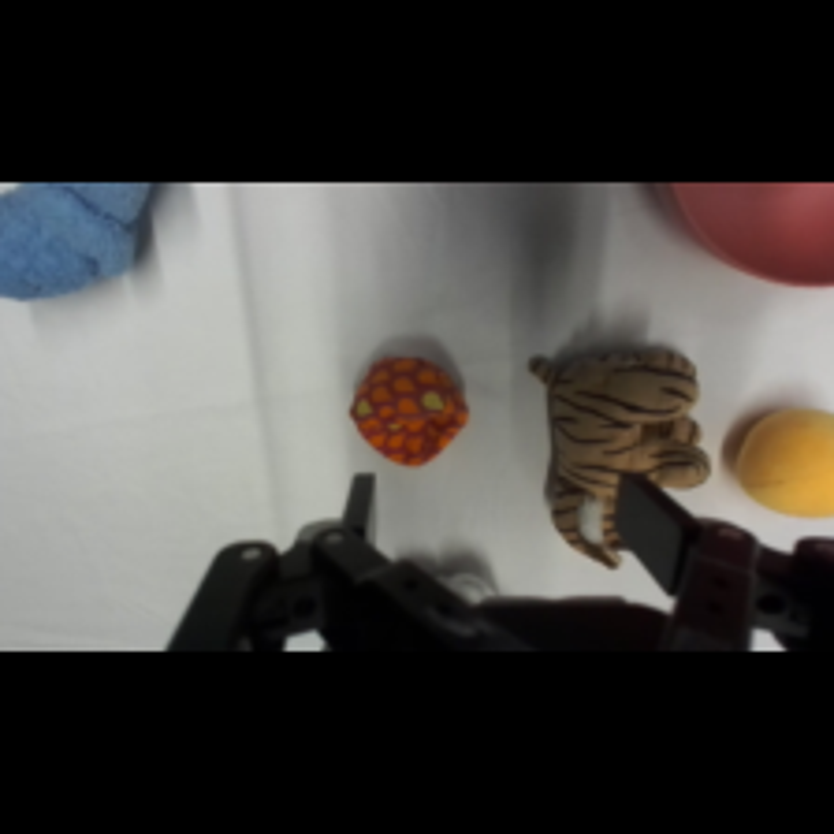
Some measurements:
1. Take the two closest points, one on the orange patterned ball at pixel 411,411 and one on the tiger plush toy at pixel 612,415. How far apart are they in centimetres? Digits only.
4.5
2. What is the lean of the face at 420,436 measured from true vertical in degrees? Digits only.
68
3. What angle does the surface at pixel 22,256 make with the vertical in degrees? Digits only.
63
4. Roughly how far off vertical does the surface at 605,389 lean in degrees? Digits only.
38
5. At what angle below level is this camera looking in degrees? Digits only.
72
